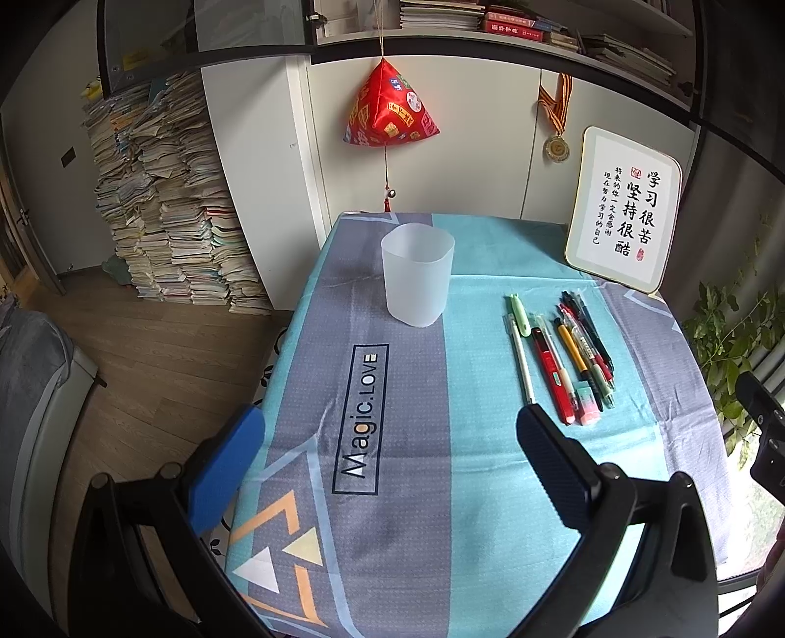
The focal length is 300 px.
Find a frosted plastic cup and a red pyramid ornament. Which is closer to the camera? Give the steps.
Frosted plastic cup: at (418, 251), depth ≈ 33.6 cm
Red pyramid ornament: at (388, 114), depth ≈ 44.9 cm
Comparison: 33.6 < 44.9
Answer: frosted plastic cup
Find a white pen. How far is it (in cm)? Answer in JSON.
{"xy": [510, 317], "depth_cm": 35.2}
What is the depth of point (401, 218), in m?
0.53
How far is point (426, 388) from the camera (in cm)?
29.6
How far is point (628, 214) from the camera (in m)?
0.35
